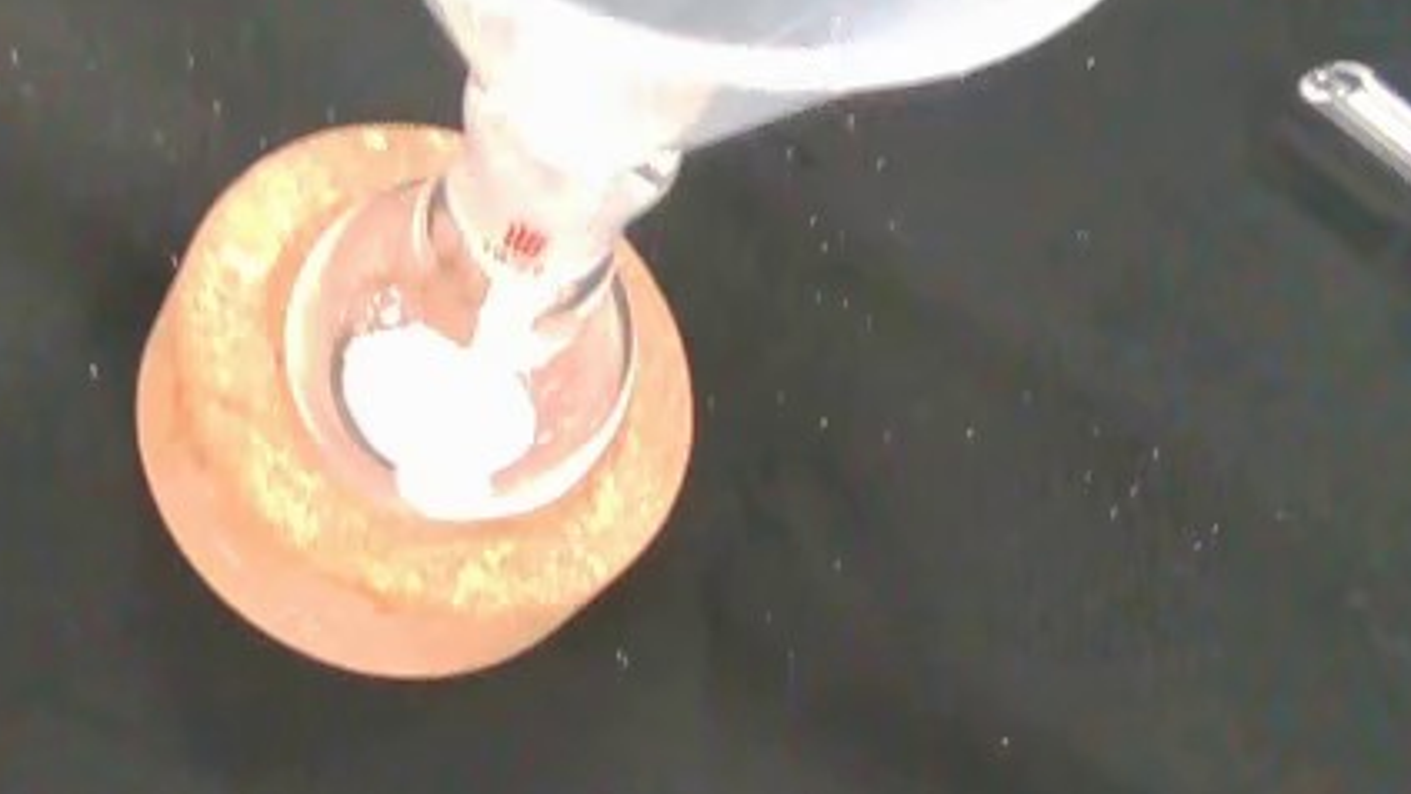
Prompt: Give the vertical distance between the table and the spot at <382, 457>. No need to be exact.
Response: 3 cm

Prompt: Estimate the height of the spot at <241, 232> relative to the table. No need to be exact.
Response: 3 cm

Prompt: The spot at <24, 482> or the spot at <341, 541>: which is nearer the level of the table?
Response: The spot at <24, 482>

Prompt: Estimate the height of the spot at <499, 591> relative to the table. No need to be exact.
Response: 3 cm

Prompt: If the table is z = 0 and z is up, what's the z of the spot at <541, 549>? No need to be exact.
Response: 3 cm

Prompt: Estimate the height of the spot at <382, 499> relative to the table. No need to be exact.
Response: 3 cm

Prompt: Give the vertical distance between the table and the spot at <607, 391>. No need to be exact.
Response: 4 cm

